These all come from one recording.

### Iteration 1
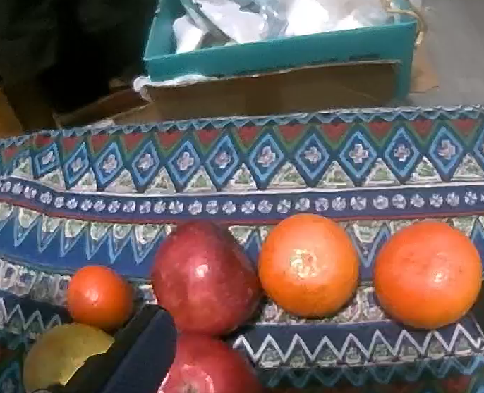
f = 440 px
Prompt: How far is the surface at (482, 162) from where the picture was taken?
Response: 11.9 inches.

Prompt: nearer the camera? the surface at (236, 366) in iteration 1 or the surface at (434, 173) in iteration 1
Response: The surface at (236, 366) in iteration 1.

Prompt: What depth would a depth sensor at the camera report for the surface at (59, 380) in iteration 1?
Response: 8.2 inches.


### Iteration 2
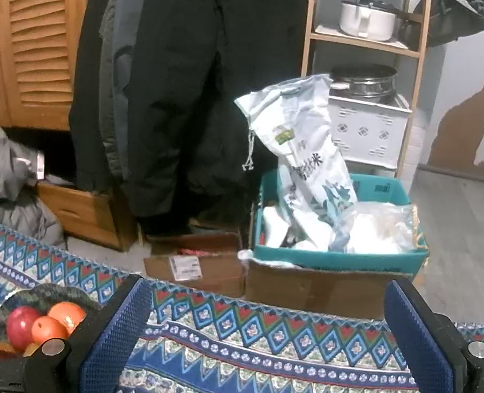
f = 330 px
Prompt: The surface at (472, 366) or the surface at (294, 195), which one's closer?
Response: The surface at (472, 366).

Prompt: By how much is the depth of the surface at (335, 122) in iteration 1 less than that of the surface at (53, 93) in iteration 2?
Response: 16.6 inches.

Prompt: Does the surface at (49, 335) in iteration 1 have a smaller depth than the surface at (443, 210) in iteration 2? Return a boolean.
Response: True

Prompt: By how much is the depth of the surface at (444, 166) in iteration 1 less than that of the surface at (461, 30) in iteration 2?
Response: 12.7 inches.

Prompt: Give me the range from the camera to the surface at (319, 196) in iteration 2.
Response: 24.9 inches.

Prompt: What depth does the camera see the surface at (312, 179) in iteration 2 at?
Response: 24.8 inches.

